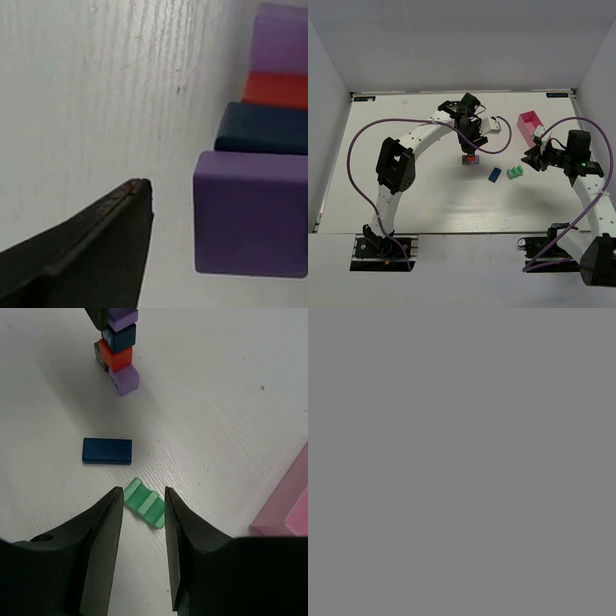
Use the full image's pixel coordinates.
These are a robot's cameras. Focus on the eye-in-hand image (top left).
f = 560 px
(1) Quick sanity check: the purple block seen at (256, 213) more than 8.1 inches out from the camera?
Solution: no
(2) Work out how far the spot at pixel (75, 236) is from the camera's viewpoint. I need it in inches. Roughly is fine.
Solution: 4 inches
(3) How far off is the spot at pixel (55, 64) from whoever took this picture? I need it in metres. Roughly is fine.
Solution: 0.24 metres
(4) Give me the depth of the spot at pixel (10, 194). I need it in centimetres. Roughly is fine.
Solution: 28 centimetres
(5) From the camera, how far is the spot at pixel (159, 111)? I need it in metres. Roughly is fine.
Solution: 0.24 metres
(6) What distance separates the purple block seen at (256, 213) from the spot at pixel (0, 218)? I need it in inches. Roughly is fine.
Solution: 7 inches
